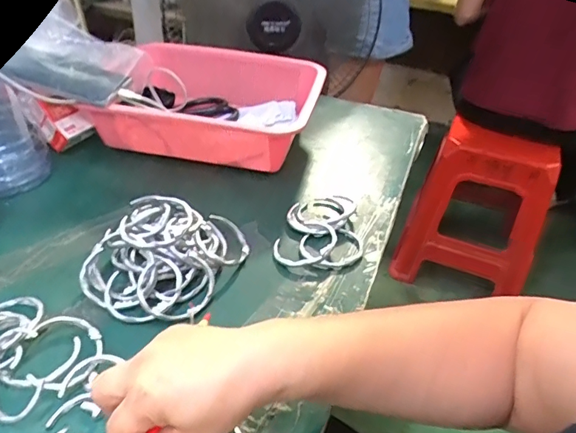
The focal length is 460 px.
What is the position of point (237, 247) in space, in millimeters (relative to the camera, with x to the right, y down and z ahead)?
(-52, 32, 470)

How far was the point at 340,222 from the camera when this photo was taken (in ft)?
1.651

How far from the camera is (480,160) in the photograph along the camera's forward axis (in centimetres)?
120.9

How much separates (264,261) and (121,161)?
264 millimetres

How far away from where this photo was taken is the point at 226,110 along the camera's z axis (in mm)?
664

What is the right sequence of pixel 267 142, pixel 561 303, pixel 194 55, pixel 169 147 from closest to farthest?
1. pixel 561 303
2. pixel 267 142
3. pixel 169 147
4. pixel 194 55

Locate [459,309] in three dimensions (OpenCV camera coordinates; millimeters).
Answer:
(127, 69, 342)

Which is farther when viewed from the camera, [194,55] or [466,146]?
[466,146]

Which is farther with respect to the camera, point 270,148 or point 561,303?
point 270,148

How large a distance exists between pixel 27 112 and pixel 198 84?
0.239 meters

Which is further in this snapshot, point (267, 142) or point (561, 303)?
point (267, 142)

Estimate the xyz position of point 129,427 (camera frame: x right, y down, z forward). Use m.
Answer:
(-0.094, 0.124, 0.271)

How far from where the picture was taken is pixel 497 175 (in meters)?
1.205

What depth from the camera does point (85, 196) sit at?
1.832 feet

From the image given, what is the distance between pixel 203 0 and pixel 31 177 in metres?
1.116

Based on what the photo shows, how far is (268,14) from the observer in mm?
771

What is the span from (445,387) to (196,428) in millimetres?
170

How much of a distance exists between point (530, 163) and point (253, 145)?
2.896 ft

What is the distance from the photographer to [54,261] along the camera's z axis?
1.493 ft

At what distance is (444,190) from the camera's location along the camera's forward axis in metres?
1.309

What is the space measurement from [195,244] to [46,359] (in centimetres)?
15.4

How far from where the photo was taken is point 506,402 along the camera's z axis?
31.7cm

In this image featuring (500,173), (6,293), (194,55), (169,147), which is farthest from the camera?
(500,173)
